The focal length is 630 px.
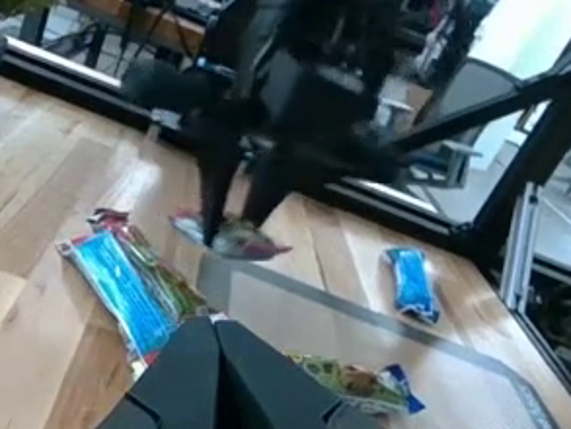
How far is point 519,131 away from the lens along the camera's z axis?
2.631 feet

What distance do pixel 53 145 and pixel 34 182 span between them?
0.096 m

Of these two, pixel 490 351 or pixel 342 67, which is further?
pixel 490 351

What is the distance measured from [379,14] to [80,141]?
0.369 m

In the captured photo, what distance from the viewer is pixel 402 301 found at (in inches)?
23.16

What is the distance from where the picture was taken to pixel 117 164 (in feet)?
2.007

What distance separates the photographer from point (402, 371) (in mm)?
454

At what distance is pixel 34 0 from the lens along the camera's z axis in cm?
57.3

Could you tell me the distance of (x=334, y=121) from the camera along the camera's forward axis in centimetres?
38.5

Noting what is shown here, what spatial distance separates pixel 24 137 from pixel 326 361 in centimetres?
35.7

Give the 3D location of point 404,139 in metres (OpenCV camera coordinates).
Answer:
(0.130, -0.085, 0.762)

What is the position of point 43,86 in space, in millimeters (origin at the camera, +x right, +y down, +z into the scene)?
(-283, -151, 709)

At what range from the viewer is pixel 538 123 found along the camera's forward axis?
75.9cm

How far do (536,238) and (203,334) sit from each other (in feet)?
2.499

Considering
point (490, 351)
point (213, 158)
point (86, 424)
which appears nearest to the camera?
point (86, 424)

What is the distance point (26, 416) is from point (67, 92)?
1.686 ft

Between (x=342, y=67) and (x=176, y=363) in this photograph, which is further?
(x=342, y=67)

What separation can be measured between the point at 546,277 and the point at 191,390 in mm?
833

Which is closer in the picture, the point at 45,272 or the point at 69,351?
the point at 69,351

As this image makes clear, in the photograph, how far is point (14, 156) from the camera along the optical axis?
0.523 m

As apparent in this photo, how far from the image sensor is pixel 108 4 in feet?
5.520

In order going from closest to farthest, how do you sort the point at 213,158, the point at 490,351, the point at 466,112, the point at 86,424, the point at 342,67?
the point at 86,424
the point at 342,67
the point at 213,158
the point at 490,351
the point at 466,112

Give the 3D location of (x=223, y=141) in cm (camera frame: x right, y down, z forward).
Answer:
(-4.1, -4.6, 40.4)
